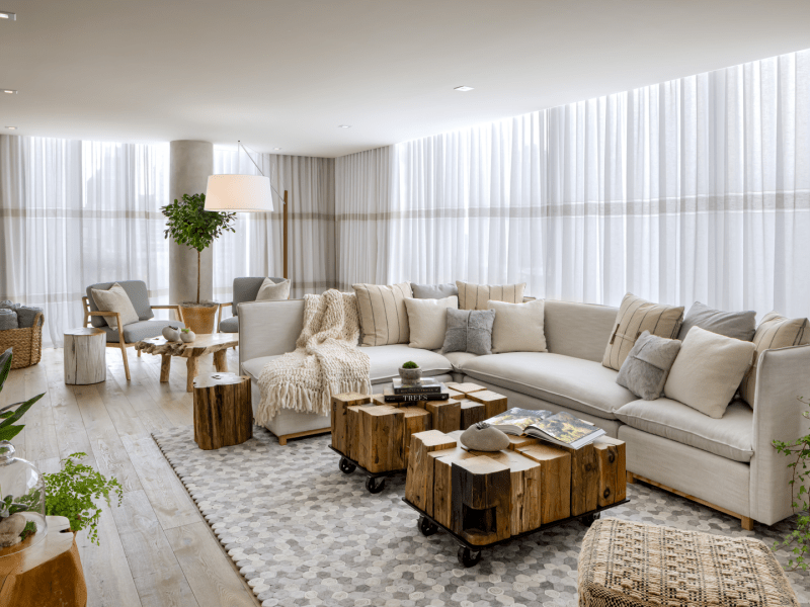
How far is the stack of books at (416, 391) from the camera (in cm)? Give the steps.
Opposite edges: (383, 392), (448, 390)
Real span ≈ 35.5 cm
Apparent span = √((448 − 383)² + (392 − 390)²) = 65 px
Focal length ≈ 600 px
Distance from the camera = focal length × real span ÷ apparent span = 600 × 35.5 ÷ 65 = 327.7 cm
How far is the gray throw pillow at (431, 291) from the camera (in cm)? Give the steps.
Opposite edges: (412, 290), (457, 291)
Real span ≈ 37.5 cm
Apparent span = √((457 − 412)² + (291 − 290)²) = 45 px
Distance from the camera = focal length × real span ÷ apparent span = 600 × 37.5 ÷ 45 = 500.0 cm
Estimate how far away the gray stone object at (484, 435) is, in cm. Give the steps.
Opposite edges: (460, 435), (510, 442)
Real span ≈ 20.9 cm
Apparent span = √((510 − 460)² + (442 − 435)²) = 50 px
Distance from the camera = focal length × real span ÷ apparent span = 600 × 20.9 ÷ 50 = 250.8 cm
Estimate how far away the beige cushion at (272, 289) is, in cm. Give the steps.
Opposite edges: (258, 289), (289, 289)
Real span ≈ 31.7 cm
Apparent span = 289 − 258 = 31 px
Distance from the camera = focal length × real span ÷ apparent span = 600 × 31.7 ÷ 31 = 613.5 cm
